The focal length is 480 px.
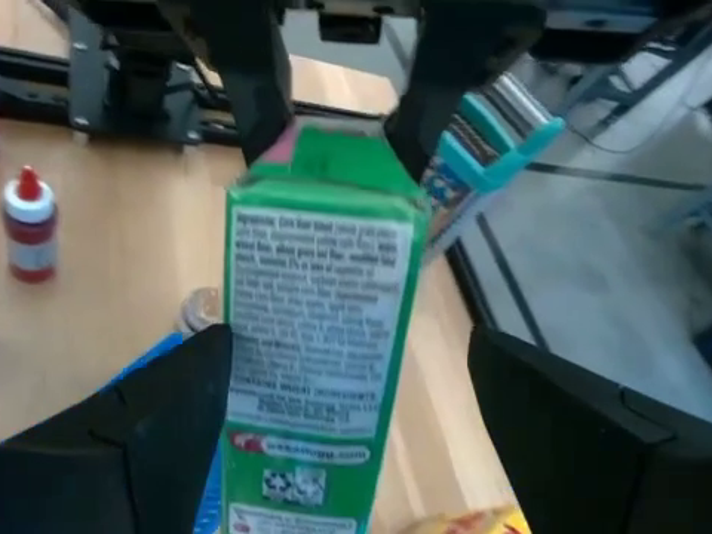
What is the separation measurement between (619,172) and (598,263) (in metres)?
1.008

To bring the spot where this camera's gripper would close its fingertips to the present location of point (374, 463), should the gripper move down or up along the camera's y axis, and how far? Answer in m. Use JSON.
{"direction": "down", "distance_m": 0.028}

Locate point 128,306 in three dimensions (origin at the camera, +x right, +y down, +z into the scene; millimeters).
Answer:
(-191, 33, 388)

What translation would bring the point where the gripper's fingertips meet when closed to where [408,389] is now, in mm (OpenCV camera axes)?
(51, 104, 379)

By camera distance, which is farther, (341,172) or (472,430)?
(472,430)

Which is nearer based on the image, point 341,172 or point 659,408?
point 659,408

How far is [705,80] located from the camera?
4.291 m

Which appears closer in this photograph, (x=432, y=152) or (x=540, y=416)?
(x=540, y=416)

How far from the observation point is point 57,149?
16.81 inches

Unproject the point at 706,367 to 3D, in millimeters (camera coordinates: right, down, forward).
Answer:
(1666, 478, 2454)

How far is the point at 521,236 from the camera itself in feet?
7.524

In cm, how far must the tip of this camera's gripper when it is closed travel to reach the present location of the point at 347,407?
1.4

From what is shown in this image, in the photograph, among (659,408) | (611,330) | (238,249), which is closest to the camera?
(659,408)

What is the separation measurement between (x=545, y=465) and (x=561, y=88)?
379.3cm

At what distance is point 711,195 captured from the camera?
279.3 centimetres

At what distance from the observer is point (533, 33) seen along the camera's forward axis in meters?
0.125

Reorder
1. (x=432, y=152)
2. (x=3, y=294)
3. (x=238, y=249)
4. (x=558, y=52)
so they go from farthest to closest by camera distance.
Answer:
1. (x=3, y=294)
2. (x=558, y=52)
3. (x=432, y=152)
4. (x=238, y=249)

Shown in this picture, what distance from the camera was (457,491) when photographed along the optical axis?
457 mm

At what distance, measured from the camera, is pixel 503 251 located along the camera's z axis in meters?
2.163

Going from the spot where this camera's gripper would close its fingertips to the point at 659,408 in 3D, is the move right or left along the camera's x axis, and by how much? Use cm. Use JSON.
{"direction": "right", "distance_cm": 4.2}

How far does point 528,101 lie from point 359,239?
0.335m

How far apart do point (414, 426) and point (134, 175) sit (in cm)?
36.6

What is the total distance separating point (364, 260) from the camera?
99mm

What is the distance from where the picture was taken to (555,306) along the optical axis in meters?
2.134

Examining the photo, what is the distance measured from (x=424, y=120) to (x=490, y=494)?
0.440 metres

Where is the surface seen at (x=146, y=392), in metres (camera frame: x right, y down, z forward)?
(-0.031, 0.019, 0.069)

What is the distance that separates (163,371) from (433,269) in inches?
21.07
